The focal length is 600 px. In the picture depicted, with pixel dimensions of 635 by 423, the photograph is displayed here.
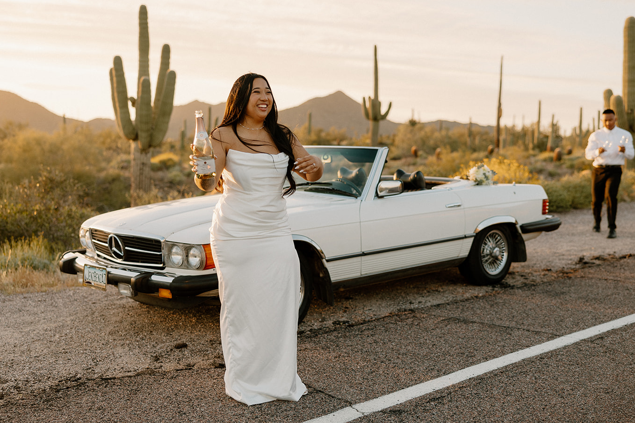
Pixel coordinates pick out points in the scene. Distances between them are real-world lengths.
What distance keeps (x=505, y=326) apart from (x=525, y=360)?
2.86ft

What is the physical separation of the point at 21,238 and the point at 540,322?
24.7 feet

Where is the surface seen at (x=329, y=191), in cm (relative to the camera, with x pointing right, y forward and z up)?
(12, 580, 19)

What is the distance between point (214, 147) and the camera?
3628 millimetres

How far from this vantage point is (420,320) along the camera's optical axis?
5.37 meters

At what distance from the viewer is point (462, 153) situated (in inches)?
1481

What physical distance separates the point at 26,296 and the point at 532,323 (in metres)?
5.02

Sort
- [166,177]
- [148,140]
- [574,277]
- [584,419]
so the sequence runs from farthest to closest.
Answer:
1. [166,177]
2. [148,140]
3. [574,277]
4. [584,419]

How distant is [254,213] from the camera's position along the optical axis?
372 cm

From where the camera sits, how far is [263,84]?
3706 mm

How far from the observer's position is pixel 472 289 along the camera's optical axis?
258 inches

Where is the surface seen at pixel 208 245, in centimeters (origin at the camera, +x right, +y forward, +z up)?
(-83, 454, -26)

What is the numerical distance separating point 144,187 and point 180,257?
42.2 ft

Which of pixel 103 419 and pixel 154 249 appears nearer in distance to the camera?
pixel 103 419

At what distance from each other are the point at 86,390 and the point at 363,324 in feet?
7.74

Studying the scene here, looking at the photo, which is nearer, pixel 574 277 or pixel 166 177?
pixel 574 277

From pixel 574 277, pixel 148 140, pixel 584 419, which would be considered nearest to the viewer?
pixel 584 419

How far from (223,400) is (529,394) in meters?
1.88

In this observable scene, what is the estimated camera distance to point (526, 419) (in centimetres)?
338

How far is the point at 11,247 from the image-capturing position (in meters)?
8.56

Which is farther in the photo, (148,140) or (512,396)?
(148,140)

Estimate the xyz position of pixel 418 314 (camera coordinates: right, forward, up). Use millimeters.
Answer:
(941, 5577, -956)

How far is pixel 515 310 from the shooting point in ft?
18.8
